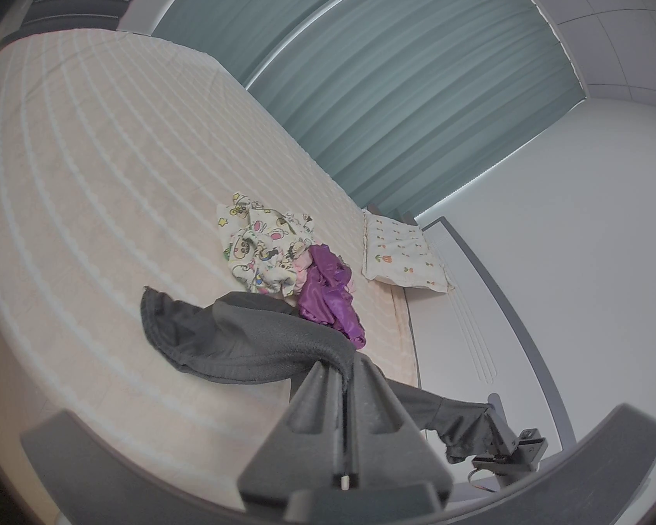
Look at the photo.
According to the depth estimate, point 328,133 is 139cm from the camera.
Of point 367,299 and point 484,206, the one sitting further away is point 484,206.
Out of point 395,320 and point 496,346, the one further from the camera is point 395,320.
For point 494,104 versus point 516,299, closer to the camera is point 516,299.
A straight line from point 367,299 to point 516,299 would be 59cm long.
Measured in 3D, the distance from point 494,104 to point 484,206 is 91cm.
